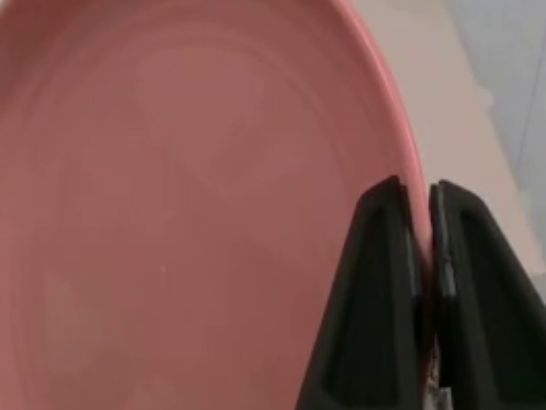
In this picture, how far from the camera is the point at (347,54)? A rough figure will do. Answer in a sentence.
It's 136mm away.

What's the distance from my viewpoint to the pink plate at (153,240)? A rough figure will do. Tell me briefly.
Around 181mm.

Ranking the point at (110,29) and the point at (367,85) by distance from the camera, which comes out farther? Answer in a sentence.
The point at (110,29) sits farther back.

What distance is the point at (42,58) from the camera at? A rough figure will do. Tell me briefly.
187mm from the camera.

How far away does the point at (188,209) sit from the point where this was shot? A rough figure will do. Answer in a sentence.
It's about 174mm away.

